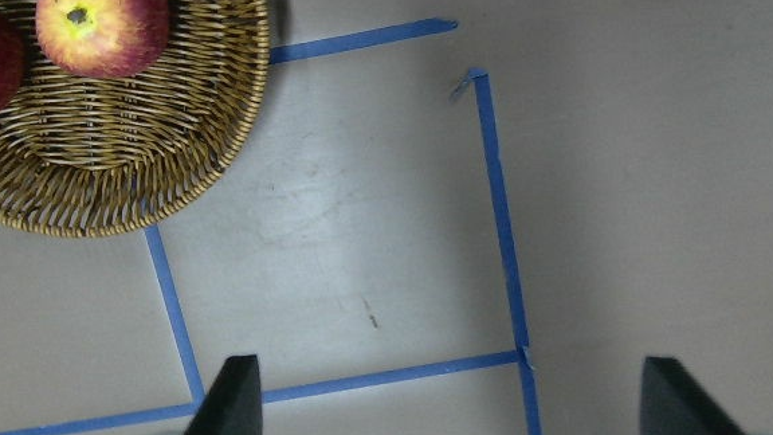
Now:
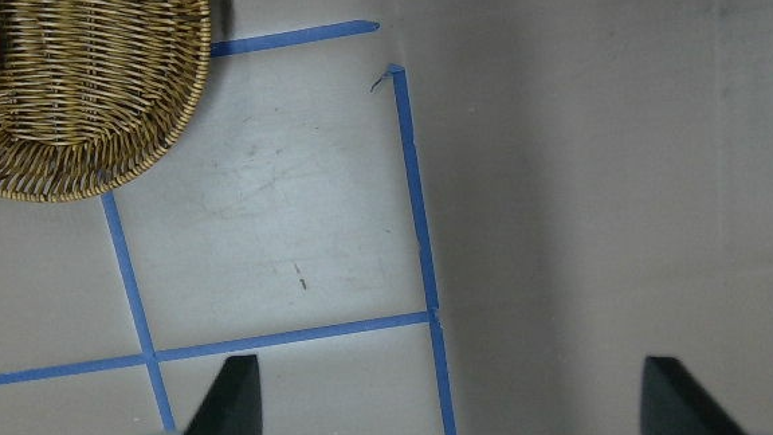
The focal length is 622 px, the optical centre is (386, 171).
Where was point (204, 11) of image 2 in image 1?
[262, 12]
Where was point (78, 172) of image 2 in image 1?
[118, 201]
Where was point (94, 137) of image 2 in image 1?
[135, 160]
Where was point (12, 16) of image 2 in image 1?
[39, 24]
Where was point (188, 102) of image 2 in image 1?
[244, 118]
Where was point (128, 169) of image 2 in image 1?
[176, 197]
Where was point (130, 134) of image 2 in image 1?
[176, 156]
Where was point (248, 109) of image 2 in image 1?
[309, 124]
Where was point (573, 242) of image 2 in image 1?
[684, 267]
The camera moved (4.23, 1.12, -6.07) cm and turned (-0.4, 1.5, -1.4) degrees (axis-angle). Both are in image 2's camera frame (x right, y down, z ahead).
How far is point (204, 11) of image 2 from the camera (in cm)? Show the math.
In image 1: (262, 12)
Lens distortion: small
Without the rotation = (262, 12) rotated by (0.4, -1.5, 1.4) degrees = (249, 3)
Shift in x = 249 - 204 = 45 px
Pixels from centre = 249 - 386 = -137 px
Depth = (focal length · move right - pixels from centre · move ahead) / shift = (622 · 4.23 - (-137) · (-6.07)) / 45 = (2631.06 - 831.59) / 45 = 1799.47 / 45 = 40.0 cm
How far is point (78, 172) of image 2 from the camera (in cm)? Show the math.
In image 1: (118, 201)
Lens distortion: small
Without the rotation = (118, 201) rotated by (0.4, -1.5, 1.4) degrees = (98, 190)
Shift in x = 98 - 78 = 20 px
Pixels from centre = 98 - 386 = -288 px
Depth = (focal length · move right - pixels from centre · move ahead) / shift = (622 · 4.23 - (-288) · (-6.07)) / 20 = (2631.06 - 1748.16) / 20 = 882.9 / 20 = 44.1 cm
